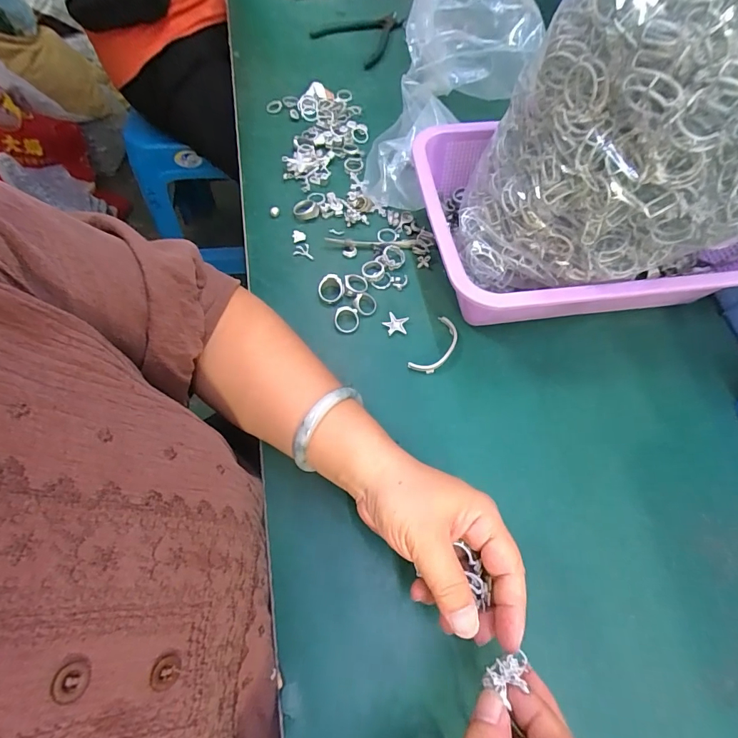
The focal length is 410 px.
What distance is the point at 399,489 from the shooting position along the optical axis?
0.25 metres

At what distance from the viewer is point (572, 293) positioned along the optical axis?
1.067 feet

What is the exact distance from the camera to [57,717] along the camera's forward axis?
152mm

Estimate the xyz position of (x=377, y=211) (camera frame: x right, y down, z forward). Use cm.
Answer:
(0.9, -17.5, 46.1)

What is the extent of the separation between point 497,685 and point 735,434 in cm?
31.8

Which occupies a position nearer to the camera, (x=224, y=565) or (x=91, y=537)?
(x=91, y=537)

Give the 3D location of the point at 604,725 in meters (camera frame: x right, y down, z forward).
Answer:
(0.149, 0.225, 0.262)

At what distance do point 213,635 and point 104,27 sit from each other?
0.95 meters

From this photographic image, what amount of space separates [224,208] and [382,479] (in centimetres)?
138.0

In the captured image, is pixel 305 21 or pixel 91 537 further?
pixel 305 21

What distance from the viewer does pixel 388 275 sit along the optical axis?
0.42m

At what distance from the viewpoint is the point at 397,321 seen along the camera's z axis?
1.295 ft

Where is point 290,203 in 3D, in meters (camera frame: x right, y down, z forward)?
(-0.087, -0.182, 0.456)

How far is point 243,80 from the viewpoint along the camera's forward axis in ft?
1.77

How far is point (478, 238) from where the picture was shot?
1.189 ft

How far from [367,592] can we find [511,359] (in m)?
0.23

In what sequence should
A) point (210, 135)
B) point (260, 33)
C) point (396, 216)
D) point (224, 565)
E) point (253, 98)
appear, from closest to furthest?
point (224, 565) → point (396, 216) → point (253, 98) → point (260, 33) → point (210, 135)

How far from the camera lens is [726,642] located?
293mm

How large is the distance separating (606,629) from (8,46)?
1693 mm

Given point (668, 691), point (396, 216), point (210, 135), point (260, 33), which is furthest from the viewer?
point (210, 135)

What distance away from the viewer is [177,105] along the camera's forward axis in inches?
31.18

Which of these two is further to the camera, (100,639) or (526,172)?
(526,172)

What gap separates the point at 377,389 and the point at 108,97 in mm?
1519
